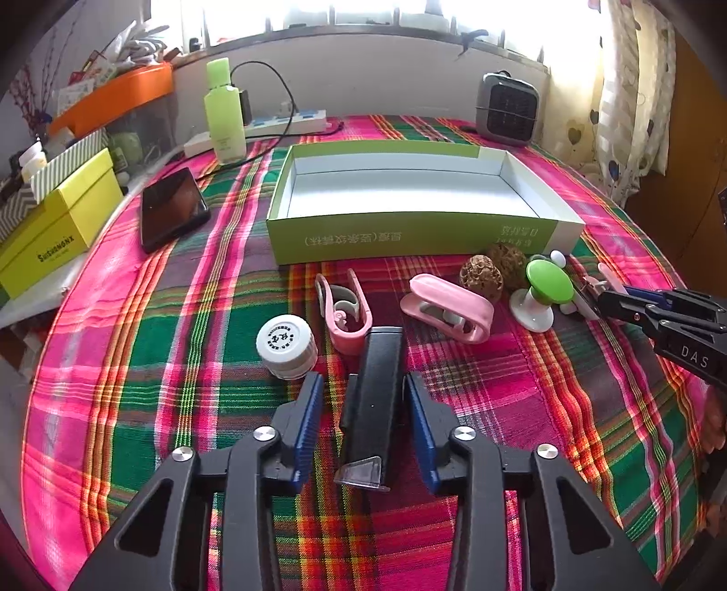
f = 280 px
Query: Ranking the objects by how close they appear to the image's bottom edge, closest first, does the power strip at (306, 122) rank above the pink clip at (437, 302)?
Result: no
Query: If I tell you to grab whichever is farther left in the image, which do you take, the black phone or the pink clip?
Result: the black phone
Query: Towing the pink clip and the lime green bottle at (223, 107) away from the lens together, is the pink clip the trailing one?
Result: yes
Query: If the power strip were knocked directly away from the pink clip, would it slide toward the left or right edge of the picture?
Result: left
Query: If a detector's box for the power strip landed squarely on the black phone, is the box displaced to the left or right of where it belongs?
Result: left
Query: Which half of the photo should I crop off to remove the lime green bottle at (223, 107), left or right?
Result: left
